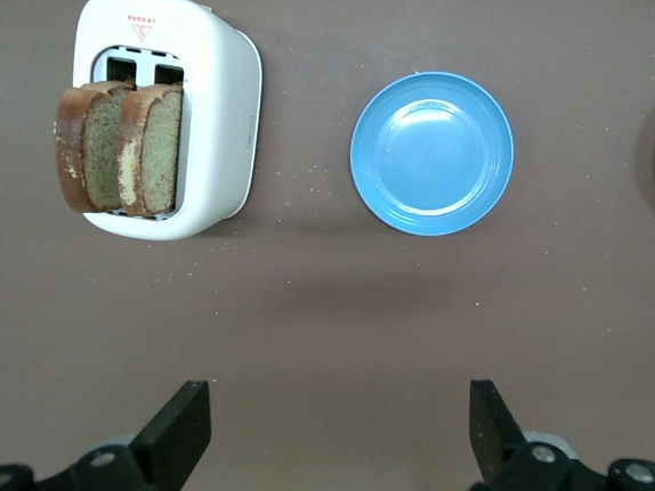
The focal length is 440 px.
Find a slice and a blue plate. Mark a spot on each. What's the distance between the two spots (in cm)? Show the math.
Slice: at (87, 117), depth ~ 32.6 cm
Blue plate: at (431, 152), depth ~ 55.2 cm
Difference across the image ~ 28.8 cm
Depth difference = 55.2 - 32.6 = 22.6 cm
Straight-line distance = sqrt(difference across the image**2 + depth difference**2) = sqrt(28.8**2 + 22.6**2) = 36.6 cm
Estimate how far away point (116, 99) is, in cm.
36.6
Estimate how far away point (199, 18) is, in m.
0.379
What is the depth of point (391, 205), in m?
0.561
